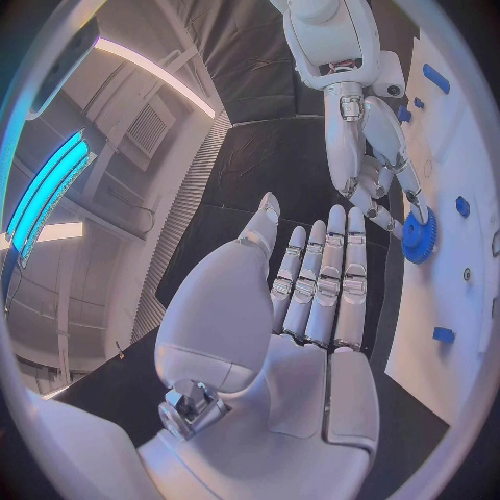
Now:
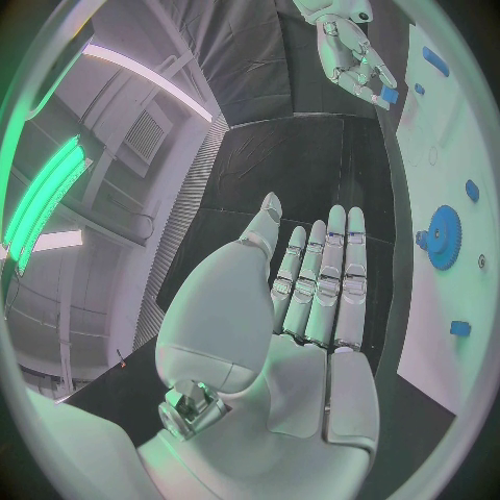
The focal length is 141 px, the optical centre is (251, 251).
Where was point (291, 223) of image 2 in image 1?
[289, 223]
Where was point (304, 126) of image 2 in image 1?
[306, 127]
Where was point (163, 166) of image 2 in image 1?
[164, 160]
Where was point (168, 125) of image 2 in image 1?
[170, 119]
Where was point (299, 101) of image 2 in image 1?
[302, 103]
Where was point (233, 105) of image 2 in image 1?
[236, 103]
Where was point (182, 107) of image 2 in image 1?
[185, 102]
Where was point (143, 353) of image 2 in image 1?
[141, 346]
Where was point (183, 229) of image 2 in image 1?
[183, 224]
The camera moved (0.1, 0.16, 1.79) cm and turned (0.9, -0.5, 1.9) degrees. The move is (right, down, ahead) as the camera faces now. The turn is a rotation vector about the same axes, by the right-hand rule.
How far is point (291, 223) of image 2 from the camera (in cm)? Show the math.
In image 1: (289, 223)
Lens distortion: too large to triangulate
Estimated depth ≈ 75.2 cm
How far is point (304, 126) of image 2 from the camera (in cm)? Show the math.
In image 1: (306, 127)
Lens distortion: too large to triangulate
Estimated depth ≈ 88.8 cm
